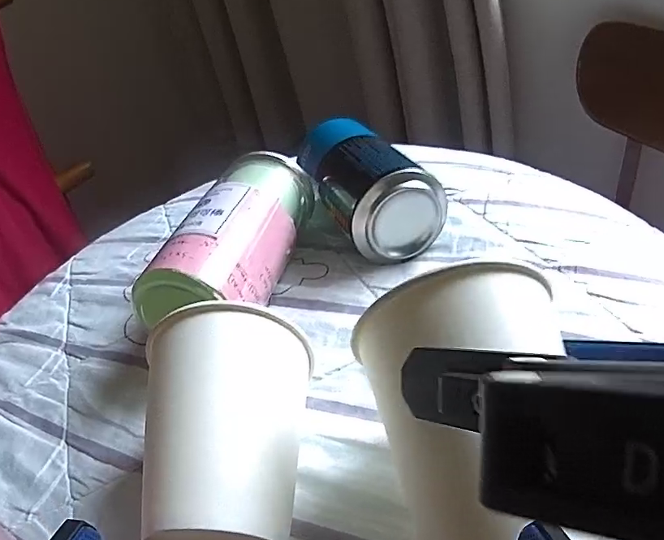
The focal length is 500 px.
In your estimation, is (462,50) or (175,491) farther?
(462,50)

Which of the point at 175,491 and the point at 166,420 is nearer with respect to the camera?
the point at 175,491

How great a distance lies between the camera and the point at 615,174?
2.454 feet

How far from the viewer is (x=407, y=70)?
830 millimetres

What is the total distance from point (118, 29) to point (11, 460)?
1.30 metres

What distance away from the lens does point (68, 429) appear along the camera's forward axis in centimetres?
24.6

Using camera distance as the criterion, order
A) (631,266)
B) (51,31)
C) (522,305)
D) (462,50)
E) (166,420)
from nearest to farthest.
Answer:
1. (522,305)
2. (166,420)
3. (631,266)
4. (462,50)
5. (51,31)

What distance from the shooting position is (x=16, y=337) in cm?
33.9

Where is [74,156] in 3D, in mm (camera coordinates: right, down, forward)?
(-675, -337, 1202)

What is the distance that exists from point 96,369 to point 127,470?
0.09 m

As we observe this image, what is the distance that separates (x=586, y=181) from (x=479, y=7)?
13.68 inches

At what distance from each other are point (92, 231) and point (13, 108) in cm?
50.3

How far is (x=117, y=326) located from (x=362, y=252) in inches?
6.64

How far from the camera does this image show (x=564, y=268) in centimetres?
27.5

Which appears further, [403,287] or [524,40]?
[524,40]

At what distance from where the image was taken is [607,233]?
29.9 cm

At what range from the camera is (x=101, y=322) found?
323mm

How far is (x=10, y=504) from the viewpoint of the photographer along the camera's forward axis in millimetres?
207

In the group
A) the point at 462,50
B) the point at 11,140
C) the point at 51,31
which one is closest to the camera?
the point at 462,50

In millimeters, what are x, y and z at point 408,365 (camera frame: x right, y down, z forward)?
(20, 24, 126)

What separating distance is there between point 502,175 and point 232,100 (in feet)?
3.21

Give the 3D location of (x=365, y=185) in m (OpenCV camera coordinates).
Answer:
(0.020, -0.049, 0.289)

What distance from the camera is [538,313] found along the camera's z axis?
0.14 m
